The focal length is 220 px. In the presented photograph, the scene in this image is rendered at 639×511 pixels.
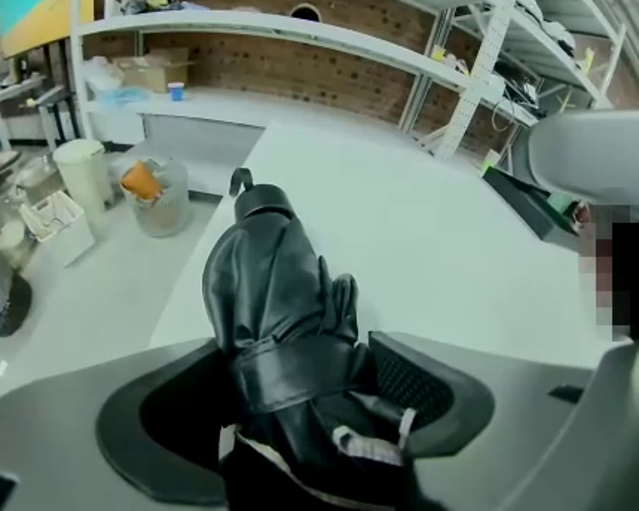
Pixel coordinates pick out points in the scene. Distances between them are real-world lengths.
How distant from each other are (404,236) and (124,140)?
7.242ft

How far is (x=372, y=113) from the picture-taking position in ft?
4.566

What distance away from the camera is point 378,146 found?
397 millimetres

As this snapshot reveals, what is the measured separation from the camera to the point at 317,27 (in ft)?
1.916

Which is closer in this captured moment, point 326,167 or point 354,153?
point 326,167

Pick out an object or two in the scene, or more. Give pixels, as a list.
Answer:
- umbrella (272,296)

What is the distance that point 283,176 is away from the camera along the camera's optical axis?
24.6 centimetres

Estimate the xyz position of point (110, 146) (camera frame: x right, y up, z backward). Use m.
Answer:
(-1.802, 0.901, -1.321)

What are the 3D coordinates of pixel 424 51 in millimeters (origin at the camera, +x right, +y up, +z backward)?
(730, 1307, -1058)

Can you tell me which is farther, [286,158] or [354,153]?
[354,153]

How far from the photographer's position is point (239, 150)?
1410mm

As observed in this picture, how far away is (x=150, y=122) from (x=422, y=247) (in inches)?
77.75

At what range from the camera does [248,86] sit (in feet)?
3.929

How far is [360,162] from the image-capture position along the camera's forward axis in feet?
1.057

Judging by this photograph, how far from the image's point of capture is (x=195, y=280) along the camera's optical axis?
0.437 feet

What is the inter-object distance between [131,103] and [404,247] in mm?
1268

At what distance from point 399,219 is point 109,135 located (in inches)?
90.50
